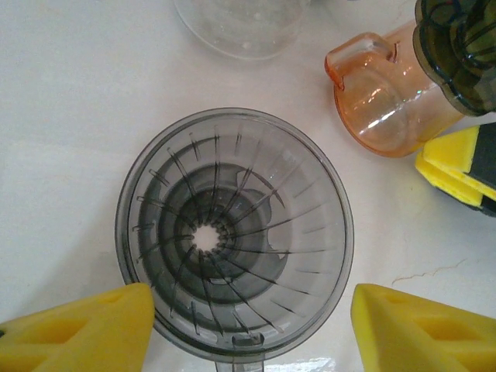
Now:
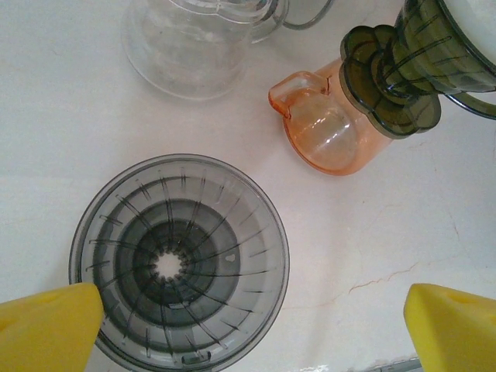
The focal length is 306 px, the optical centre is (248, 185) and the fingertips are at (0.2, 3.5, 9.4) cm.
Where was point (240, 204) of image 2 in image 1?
[298, 174]
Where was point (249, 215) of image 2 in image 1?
[307, 187]
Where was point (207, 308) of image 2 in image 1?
[253, 286]
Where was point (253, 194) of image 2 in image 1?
[316, 162]
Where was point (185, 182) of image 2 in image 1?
[240, 143]
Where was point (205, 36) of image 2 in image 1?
out of view
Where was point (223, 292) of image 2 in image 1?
[270, 270]
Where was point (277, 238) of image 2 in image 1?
[338, 214]
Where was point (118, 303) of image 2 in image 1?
[162, 271]
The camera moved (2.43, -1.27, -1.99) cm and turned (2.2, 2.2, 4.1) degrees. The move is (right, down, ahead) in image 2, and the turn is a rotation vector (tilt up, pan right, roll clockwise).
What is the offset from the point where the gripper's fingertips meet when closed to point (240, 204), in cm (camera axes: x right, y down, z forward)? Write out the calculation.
Same point in image 1: (298, 174)
Lens distortion: small
Corrected for the turn = (298, 174) rotated by (-2.2, -2.2, -4.1) degrees = (285, 183)
Disparity in x = 285 - 240 = 45 px
Pixels from centre = 285 - 248 = 37 px
Depth = (focal length * move right - pixels from centre * move ahead) / disparity = (306 * 2.43 - 37 * (-1.99)) / 45 = (743.58 - (-73.63)) / 45 = 817.21 / 45 = 18.2 cm
Right of the camera = (x - centre x) * depth / focal length = (240 - 248) * 18.2 / 306 = -0.5 cm
Down from the camera = (y - centre y) * depth / focal length = (204 - 185) * 18.2 / 306 = 1.1 cm
Offset = (right, down, depth) - fingertips = (-0.5, 1.1, 18.2) - (0.2, 3.5, 9.4) = (-0.7, -2.4, 8.8) cm
Between the fingers? no
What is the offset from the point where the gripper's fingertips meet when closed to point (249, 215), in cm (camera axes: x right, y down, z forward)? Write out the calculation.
Same point in image 1: (307, 187)
Lens distortion: small
Corrected for the turn = (307, 187) rotated by (-2.2, -2.2, -4.1) degrees = (295, 195)
Disparity in x = 295 - 249 = 46 px
Pixels from centre = 295 - 248 = 47 px
Depth = (focal length * move right - pixels from centre * move ahead) / disparity = (306 * 2.43 - 47 * (-1.99)) / 46 = (743.58 - (-93.53)) / 46 = 837.11 / 46 = 18.2 cm
Right of the camera = (x - centre x) * depth / focal length = (249 - 248) * 18.2 / 306 = 0.1 cm
Down from the camera = (y - centre y) * depth / focal length = (215 - 185) * 18.2 / 306 = 1.8 cm
Offset = (right, down, depth) - fingertips = (0.1, 1.8, 18.2) - (0.2, 3.5, 9.4) = (-0.1, -1.7, 8.8) cm
Between the fingers? no
